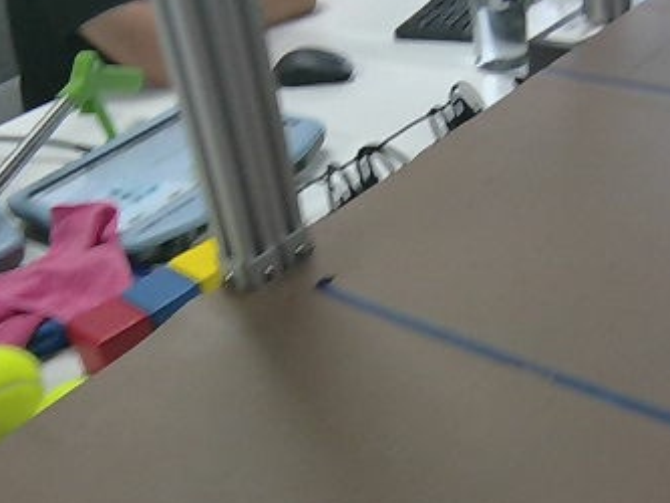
**Give me the range from the camera to the spot at (101, 463). (Unit: centimetres) Return JSON.**
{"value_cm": 51.6}

**How do the spot at (560, 455) and the spot at (499, 59) compare, which is closer to the camera? Return JSON.**
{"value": "spot at (560, 455)"}

**Pick the nearer of the spot at (260, 206) and the spot at (493, 473). Return JSON.**
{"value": "spot at (493, 473)"}

**How far into the scene is the spot at (180, 202), counting from the camera? (Unit: centimetres) Return JSON.**
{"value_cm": 92.1}

